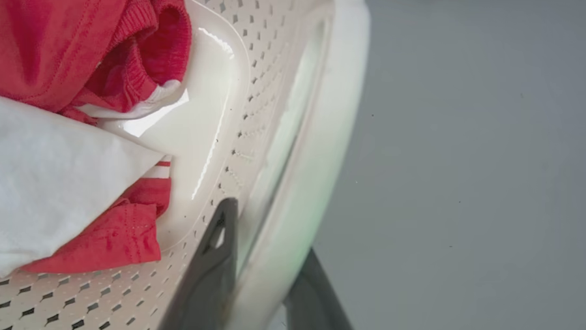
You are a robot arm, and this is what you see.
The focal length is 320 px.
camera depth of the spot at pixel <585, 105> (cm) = 51.0
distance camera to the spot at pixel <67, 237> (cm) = 15.6
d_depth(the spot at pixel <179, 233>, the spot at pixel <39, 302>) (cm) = 7.4
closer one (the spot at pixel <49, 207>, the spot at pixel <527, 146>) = spot at pixel <49, 207>
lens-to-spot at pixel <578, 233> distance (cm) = 47.4
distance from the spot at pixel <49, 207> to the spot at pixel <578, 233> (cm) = 61.5
